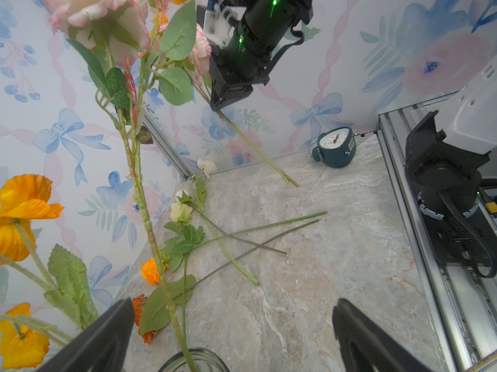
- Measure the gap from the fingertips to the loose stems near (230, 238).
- Looks like 17.6in.
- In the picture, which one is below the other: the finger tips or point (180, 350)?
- In the picture, point (180, 350) is below the finger tips.
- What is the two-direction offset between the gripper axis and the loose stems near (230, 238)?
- Go 0.3in left and 10.3in down.
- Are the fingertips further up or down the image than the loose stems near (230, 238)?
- The fingertips are further down in the image.
